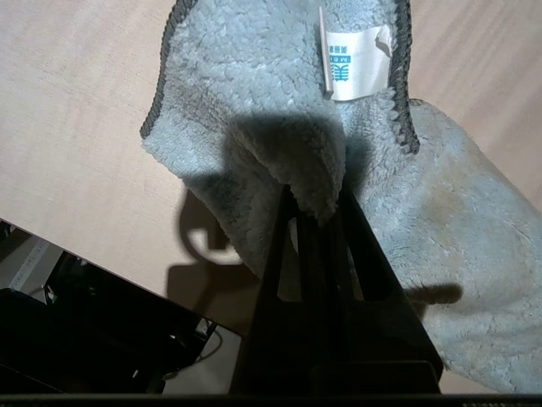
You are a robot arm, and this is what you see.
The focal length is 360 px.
Question: Find the distance between pixel <27, 34> and the camera. Answer in centimeters. A rough figure will do. Use a full sentence.
Answer: From the viewpoint of this photo, pixel <27, 34> is 17 cm away.

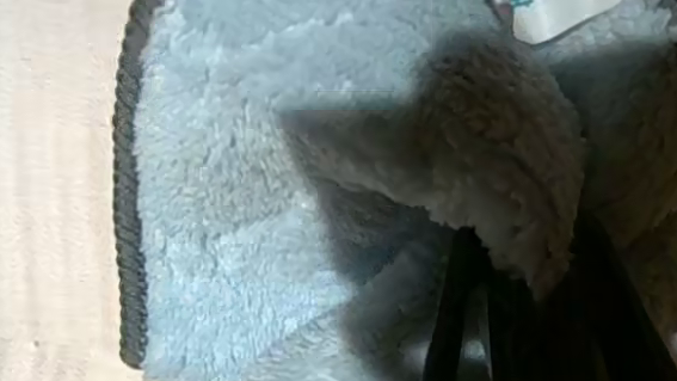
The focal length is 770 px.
Question: Find the distance between the pale blue terry cloth at pixel <279, 135> and the camera. Answer in centimeters. A rough figure will do. Use a full sentence.
Answer: From the viewpoint of this photo, the pale blue terry cloth at pixel <279, 135> is 15 cm away.

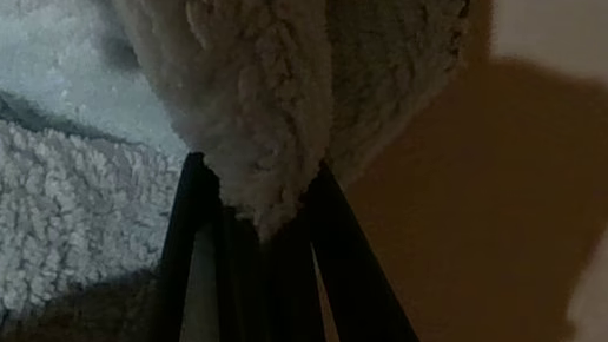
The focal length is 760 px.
Question: Find the distance between pixel <547, 201> and the camera. Answer in centimeters. A rough figure will do. Use a full sentence.
Answer: From the viewpoint of this photo, pixel <547, 201> is 20 cm away.

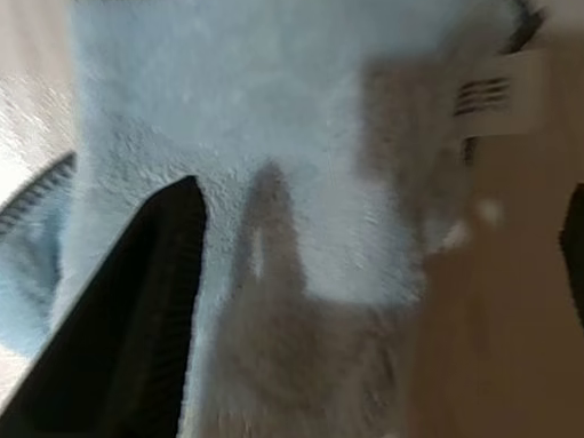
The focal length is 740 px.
Question: Find the distance between pixel <255, 200> and the camera. Answer in centimeters. A rough figure will do. Use a full sentence.
Answer: From the viewpoint of this photo, pixel <255, 200> is 17 cm away.

